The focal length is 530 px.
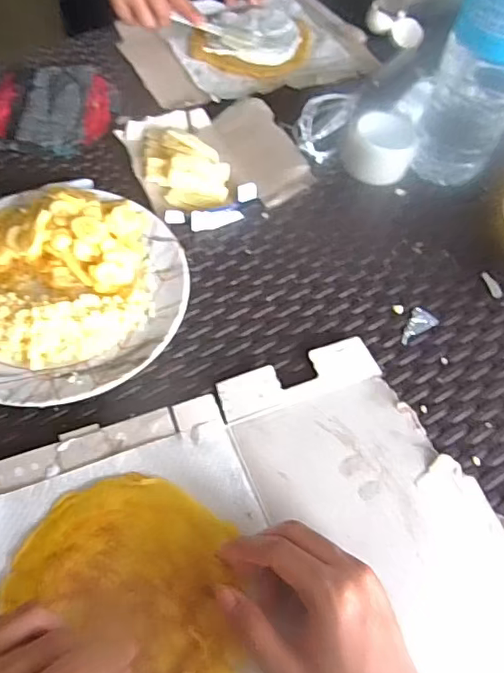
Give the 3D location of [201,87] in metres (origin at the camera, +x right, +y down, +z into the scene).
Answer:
(-0.061, -0.286, 0.616)

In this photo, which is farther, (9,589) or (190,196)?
(190,196)

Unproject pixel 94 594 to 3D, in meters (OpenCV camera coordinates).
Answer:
(-0.100, 0.163, 0.320)

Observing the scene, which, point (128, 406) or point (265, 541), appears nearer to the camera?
point (265, 541)

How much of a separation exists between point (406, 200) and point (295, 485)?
32.2cm

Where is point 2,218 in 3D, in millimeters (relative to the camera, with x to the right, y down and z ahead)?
(-226, -106, 460)

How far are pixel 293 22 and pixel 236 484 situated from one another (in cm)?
59.1

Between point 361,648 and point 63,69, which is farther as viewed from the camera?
point 63,69

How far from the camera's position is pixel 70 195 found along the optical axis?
1.487 feet

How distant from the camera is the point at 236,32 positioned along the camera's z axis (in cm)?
64.5

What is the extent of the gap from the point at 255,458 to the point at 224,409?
4.4cm

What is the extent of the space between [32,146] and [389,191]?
373mm

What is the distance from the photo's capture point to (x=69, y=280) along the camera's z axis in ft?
1.427

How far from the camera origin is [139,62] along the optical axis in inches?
24.49

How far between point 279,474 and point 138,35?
56.6 cm

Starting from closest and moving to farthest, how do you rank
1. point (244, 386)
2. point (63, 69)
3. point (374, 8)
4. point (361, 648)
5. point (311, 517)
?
point (361, 648) → point (311, 517) → point (244, 386) → point (63, 69) → point (374, 8)

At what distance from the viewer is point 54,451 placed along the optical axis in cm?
36.7

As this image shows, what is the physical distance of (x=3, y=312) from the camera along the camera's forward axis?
0.398 metres

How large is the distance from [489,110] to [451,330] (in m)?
0.210

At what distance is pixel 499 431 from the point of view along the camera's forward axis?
421mm

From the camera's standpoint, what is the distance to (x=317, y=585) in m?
0.285

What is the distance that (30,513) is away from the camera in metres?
0.343

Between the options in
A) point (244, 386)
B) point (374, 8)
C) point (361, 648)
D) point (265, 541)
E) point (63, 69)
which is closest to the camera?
point (361, 648)
